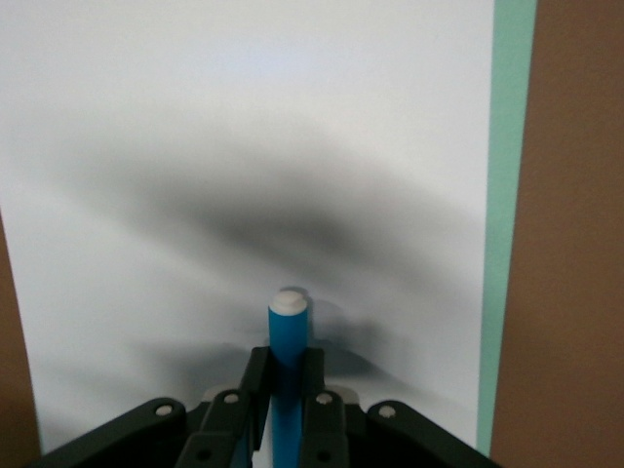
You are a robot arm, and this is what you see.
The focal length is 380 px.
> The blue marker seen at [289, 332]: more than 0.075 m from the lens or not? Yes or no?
Yes.
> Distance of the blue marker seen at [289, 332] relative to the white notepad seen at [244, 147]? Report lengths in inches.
3.1
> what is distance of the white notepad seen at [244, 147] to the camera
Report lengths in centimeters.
15.6
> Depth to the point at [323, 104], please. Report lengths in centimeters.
15.4
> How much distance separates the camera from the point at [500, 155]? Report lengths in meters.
0.158
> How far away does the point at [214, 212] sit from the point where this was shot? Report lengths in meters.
0.161
